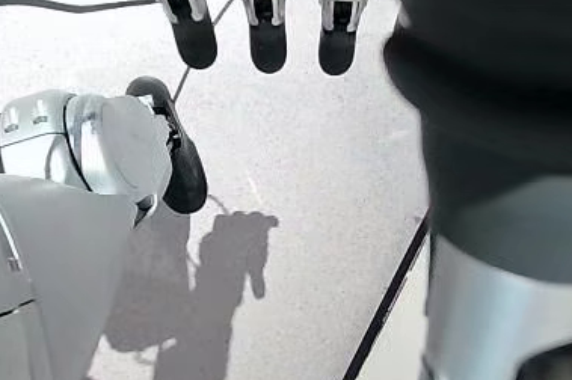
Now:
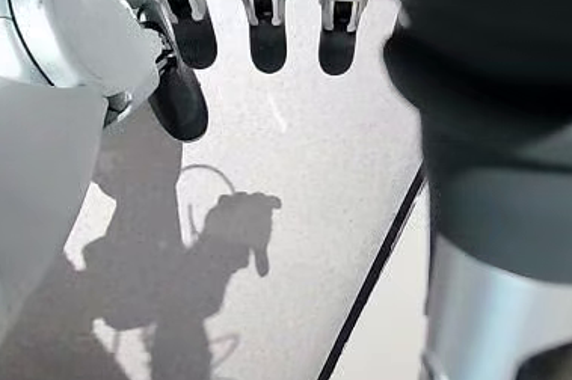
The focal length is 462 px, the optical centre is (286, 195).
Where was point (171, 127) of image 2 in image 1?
[179, 201]
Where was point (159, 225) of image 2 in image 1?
[155, 292]
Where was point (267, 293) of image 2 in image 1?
[259, 362]
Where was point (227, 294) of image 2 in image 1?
[218, 363]
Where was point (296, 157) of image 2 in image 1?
[292, 229]
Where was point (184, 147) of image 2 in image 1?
[185, 217]
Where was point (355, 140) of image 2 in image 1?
[350, 215]
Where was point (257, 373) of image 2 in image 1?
out of view
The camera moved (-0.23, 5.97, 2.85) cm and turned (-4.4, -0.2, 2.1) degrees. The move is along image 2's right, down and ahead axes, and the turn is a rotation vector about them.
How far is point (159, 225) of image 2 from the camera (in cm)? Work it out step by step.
Match in image 1: (155, 292)
Lens distortion: small
Corrected for the turn = (155, 292) rotated by (4.4, 0.2, -2.1) degrees = (161, 260)
Parallax in y = 260 − 225 = 35 px
Pixels from centre = 260 − 195 = 65 px
Depth = (focal length × move down − pixels from centre × move ahead) ÷ parallax = (462 × 5.97 − 65 × 2.85) ÷ 35 = (2758.14 − 185.25) ÷ 35 = 2572.89 ÷ 35 = 73.5 cm
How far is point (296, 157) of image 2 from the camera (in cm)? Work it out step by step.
Match in image 1: (292, 229)
Lens distortion: small
Corrected for the turn = (292, 229) rotated by (4.4, 0.2, -2.1) degrees = (294, 193)
Parallax in y = 193 − 157 = 36 px
Pixels from centre = 193 − 195 = -2 px
Depth = (focal length × move down − pixels from centre × move ahead) ÷ parallax = (462 × 5.97 − (-2) × 2.85) ÷ 36 = (2758.14 − (-5.7)) ÷ 36 = 2763.84 ÷ 36 = 76.8 cm
